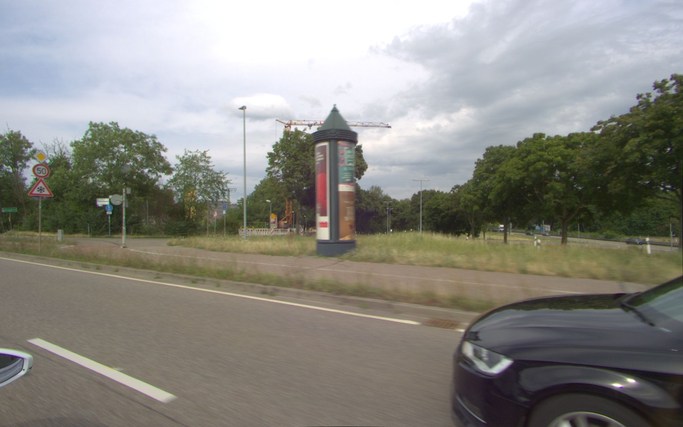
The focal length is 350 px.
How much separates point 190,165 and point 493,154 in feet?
130

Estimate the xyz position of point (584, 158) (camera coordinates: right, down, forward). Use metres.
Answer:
(23.85, -5.77, 34.38)

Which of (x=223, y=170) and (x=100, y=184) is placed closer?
(x=100, y=184)

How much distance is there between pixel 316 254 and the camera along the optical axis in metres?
12.9

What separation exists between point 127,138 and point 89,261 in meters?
25.3

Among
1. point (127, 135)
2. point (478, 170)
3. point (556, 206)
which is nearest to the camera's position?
point (127, 135)

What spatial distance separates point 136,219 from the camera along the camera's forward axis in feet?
116

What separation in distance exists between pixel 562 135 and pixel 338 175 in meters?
33.3

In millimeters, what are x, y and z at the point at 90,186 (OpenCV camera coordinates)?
(-22993, -2928, 31910)

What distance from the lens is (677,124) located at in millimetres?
21198

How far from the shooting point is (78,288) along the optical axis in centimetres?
770

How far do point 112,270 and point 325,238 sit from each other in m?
6.73

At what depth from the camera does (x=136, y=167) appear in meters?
32.1

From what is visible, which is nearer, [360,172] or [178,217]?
[178,217]

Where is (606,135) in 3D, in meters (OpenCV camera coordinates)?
(20.86, -6.42, 27.51)

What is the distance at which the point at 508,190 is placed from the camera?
131 feet

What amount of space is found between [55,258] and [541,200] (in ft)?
138

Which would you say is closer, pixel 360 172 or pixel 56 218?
pixel 56 218

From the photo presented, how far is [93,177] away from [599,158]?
4887 centimetres

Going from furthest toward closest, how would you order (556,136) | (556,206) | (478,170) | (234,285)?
1. (478,170)
2. (556,206)
3. (556,136)
4. (234,285)

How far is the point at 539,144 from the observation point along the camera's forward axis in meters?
35.4

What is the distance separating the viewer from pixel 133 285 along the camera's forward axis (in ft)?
26.4

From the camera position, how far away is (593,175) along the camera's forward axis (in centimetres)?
3008
